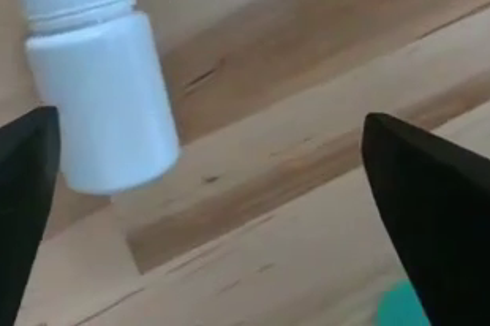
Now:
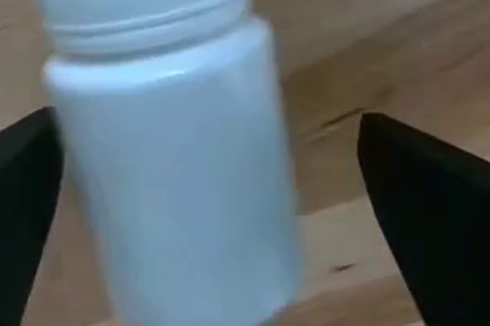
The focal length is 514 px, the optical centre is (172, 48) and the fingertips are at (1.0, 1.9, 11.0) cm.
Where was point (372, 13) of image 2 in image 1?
[210, 12]
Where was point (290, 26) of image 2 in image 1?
[162, 20]
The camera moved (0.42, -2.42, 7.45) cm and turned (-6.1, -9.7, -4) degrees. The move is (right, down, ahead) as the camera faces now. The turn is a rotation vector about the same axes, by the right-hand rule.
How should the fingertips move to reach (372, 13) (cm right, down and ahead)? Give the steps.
In image 1: (210, 12)
Lens distortion: small
Corrected for the turn = (210, 12) rotated by (6.1, 9.7, 4) degrees = (305, -40)
Parallax in x = 305 - 372 = -67 px
Pixels from centre = 305 - 172 = 133 px
Depth = (focal length × move right - pixels from centre × move ahead) / parallax = (514 × 0.42 - 133 × 7.45) / (-67) = (215.88 - 990.85) / (-67) = -774.97 / (-67) = 11.6 cm
Right of the camera = (x - centre x) × depth / focal length = (372 - 172) × 11.6 / 514 = 4.5 cm
Down from the camera = (y - centre y) × depth / focal length = (13 - 48) × 11.6 / 514 = -0.8 cm
From the fingertips = (right, down, depth) - fingertips = (4.5, -0.8, 11.6) - (1.0, 1.9, 11.0) = (3.5, -2.7, 0.6) cm
Between the fingers? no
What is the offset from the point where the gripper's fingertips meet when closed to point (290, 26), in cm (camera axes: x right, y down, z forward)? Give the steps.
In image 1: (162, 20)
Lens distortion: small
Corrected for the turn = (162, 20) rotated by (6.1, 9.7, 4) degrees = (254, -34)
Parallax in y = -34 - 26 = -60 px
Pixels from centre = -34 - 48 = -82 px
Depth = (focal length × move down - pixels from centre × move ahead) / parallax = (514 × (-2.42) - (-82) × 7.45) / (-60) = (-1243.88 - (-610.9)) / (-60) = -632.98 / (-60) = 10.5 cm
Right of the camera = (x - centre x) × depth / focal length = (290 - 172) × 10.5 / 514 = 2.4 cm
Down from the camera = (y - centre y) × depth / focal length = (26 - 48) × 10.5 / 514 = -0.4 cm
From the fingertips = (right, down, depth) - fingertips = (2.4, -0.4, 10.5) - (1.0, 1.9, 11.0) = (1.4, -2.3, -0.5) cm
Between the fingers? no
